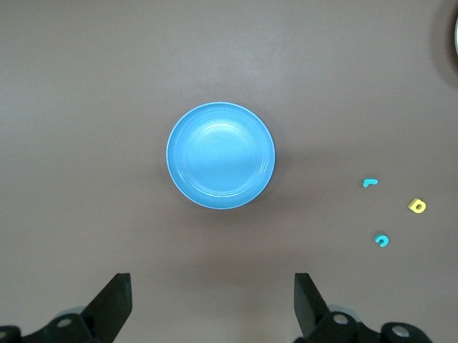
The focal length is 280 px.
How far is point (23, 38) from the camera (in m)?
0.490
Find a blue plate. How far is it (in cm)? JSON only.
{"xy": [220, 146], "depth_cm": 51.4}
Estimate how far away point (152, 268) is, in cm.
58.9
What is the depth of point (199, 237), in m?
0.566
